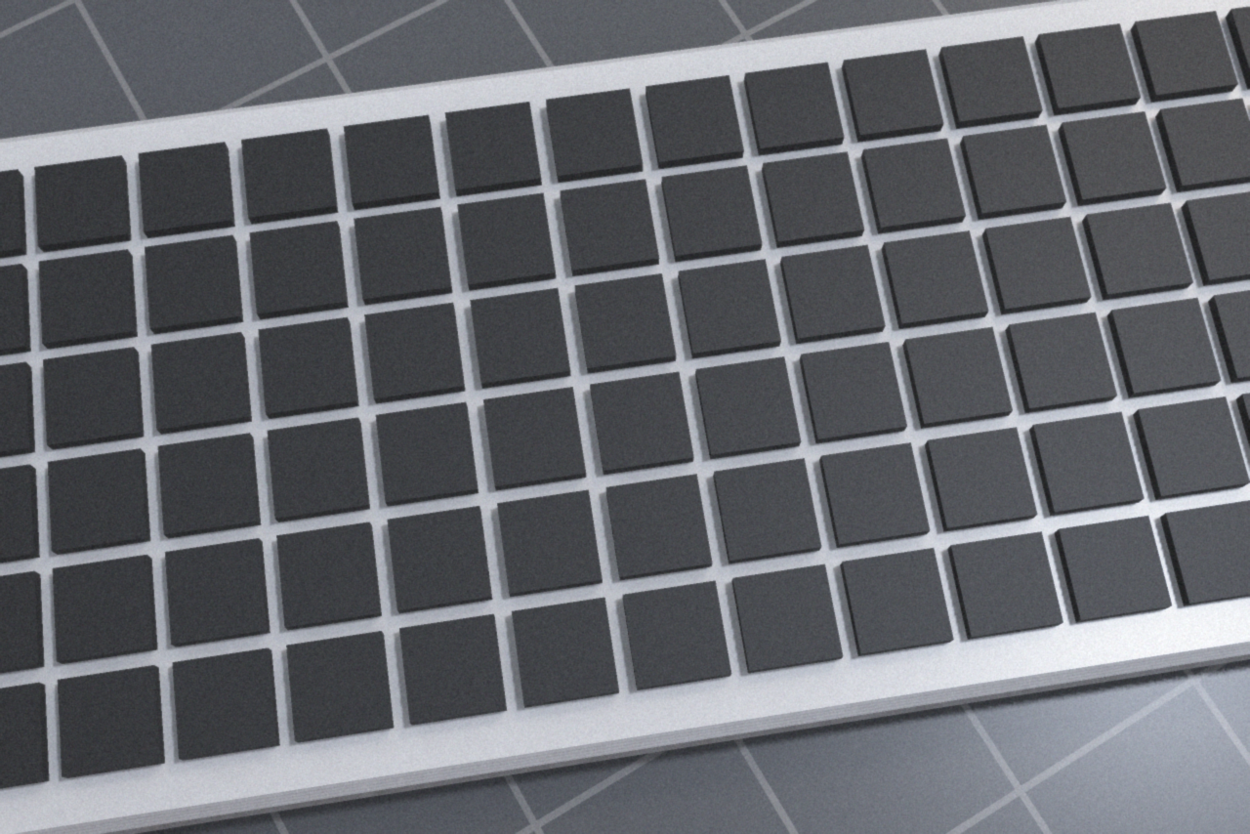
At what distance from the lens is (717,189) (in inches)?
11.19

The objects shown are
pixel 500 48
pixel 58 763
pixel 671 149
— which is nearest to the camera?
pixel 58 763

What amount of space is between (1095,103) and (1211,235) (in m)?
0.03

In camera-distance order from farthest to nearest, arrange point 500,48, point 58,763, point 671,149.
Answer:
point 500,48, point 671,149, point 58,763

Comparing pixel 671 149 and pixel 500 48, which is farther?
pixel 500 48

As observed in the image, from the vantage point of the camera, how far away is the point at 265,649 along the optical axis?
0.847 feet

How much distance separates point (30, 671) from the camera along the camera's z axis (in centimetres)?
26.0

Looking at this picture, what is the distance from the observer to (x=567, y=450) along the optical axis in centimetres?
26.9

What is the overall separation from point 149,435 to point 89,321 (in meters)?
0.02

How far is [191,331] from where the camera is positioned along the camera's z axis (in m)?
0.28

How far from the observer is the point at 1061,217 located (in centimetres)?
28.7

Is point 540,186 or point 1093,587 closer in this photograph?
point 1093,587

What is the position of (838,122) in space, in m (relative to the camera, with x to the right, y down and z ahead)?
(0.040, -0.055, 0.289)

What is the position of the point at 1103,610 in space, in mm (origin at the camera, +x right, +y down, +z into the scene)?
(81, 33, 262)

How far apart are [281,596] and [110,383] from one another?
49mm

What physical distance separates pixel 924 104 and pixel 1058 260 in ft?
0.13

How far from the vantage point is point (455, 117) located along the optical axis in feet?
0.94

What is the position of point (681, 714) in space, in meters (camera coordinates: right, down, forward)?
(0.009, 0.050, 0.259)

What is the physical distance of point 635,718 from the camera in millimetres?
258

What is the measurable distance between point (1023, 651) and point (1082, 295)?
6.6 cm

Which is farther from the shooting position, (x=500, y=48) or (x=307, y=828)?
(x=500, y=48)

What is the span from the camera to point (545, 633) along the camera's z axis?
0.851ft

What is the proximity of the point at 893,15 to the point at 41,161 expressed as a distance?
16.9 cm
